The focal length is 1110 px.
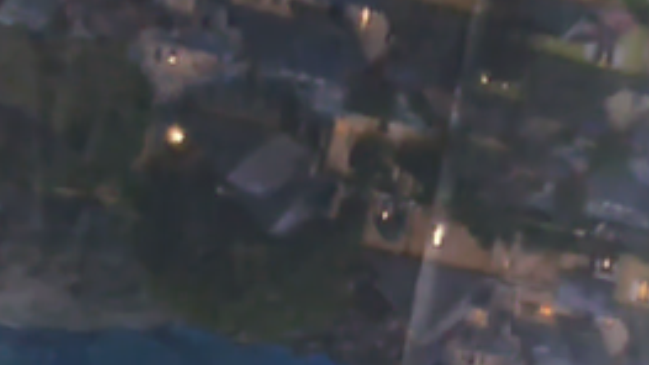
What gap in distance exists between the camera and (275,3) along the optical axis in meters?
0.46

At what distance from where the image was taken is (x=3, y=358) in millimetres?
431

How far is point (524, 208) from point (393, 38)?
3.75 inches

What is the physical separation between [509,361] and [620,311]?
0.06 meters

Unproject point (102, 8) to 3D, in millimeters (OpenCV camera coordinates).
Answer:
(-93, -74, 452)

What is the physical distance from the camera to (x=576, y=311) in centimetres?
45.1

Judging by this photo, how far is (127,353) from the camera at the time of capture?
0.43m

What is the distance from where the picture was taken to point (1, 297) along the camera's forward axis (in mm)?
434

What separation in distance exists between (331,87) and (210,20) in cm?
5.9

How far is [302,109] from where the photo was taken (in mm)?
452

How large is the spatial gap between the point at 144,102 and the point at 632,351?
0.24m

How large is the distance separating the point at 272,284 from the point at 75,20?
0.14 metres

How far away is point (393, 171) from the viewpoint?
0.45 metres

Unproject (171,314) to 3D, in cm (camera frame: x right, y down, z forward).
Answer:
(-6.4, 5.5, 43.7)

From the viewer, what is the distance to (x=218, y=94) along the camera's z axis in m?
0.45

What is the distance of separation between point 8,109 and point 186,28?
0.269 feet

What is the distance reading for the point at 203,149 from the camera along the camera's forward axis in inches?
17.59

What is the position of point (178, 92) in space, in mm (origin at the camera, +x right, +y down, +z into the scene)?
(-61, -39, 449)
